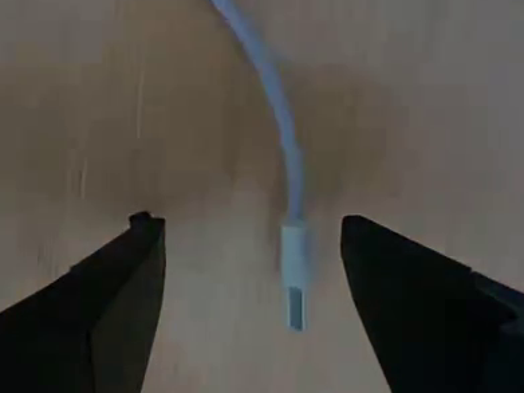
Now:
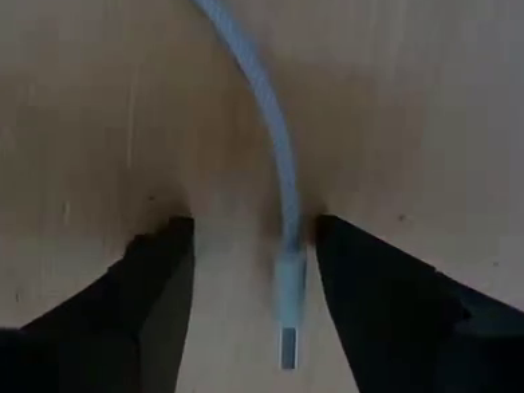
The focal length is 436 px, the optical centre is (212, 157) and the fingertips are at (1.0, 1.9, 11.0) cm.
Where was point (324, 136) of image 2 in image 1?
[322, 123]
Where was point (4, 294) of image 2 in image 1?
[28, 256]
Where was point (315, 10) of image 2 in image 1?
[310, 10]
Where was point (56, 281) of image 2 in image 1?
[77, 244]
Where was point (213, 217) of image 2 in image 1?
[219, 194]
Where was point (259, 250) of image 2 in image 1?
[264, 223]
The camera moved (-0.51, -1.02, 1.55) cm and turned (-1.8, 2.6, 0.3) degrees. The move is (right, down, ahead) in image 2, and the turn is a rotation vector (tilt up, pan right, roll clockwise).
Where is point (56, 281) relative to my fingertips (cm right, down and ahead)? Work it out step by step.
In image 1: (77, 244)
Lens distortion: small
With the camera's turn undone = (77, 244) rotated by (1.8, -2.6, -0.3) degrees = (56, 232)
Disparity in y = 232 - 281 = -49 px
Pixels from centre = 232 - 157 = 75 px
Depth = (focal length * move down - pixels from centre * move ahead) / disparity = (436 * (-1.02) - 75 * 1.55) / (-49) = (-444.72 - 116.25) / (-49) = -560.97 / (-49) = 11.4 cm
Right of the camera = (x - centre x) * depth / focal length = (56 - 212) * 11.4 / 436 = -4.1 cm
Down from the camera = (y - centre y) * depth / focal length = (281 - 157) * 11.4 / 436 = 3.2 cm
Offset = (right, down, depth) - fingertips = (-4.1, 3.2, 11.4) - (1.0, 1.9, 11.0) = (-5.1, 1.3, 0.4) cm
If I closed now, would that point be between the fingertips? no
